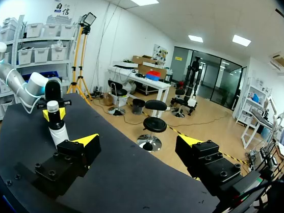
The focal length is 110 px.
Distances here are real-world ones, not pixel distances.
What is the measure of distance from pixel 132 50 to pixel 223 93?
4356 mm

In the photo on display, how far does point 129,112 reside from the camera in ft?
7.395

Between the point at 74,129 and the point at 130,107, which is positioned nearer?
the point at 74,129

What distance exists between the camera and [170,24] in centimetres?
264.8

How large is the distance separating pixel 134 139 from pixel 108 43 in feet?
7.597

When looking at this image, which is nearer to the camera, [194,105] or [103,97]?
[103,97]

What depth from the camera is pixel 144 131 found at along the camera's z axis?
5.765 feet

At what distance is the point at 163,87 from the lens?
1.772 meters

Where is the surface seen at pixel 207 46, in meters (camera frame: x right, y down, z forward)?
(2.893, -2.575, 3.484)

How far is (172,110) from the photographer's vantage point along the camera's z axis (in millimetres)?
2715

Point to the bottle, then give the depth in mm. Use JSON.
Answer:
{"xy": [57, 127], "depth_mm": 247}

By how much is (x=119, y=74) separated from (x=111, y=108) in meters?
0.758

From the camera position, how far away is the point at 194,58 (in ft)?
14.436

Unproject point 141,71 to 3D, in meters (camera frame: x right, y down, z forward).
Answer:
(-0.012, -1.017, 2.978)

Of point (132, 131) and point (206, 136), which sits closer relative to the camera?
point (132, 131)

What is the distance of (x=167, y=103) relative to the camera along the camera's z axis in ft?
10.007

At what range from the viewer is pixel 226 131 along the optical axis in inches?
82.87

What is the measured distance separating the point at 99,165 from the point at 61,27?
2001mm
